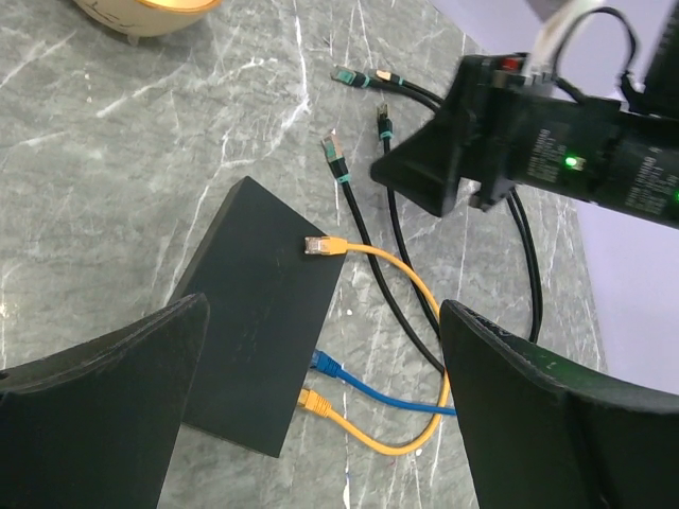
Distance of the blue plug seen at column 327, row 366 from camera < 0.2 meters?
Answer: no
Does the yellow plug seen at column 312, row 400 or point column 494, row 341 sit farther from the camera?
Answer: the yellow plug seen at column 312, row 400
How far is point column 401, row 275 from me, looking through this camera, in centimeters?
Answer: approx. 41 centimeters
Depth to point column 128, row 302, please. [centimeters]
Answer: approx. 24 centimeters
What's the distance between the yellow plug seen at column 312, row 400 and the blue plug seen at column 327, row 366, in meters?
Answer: approx. 0.03 meters
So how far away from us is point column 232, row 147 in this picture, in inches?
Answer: approx. 12 inches
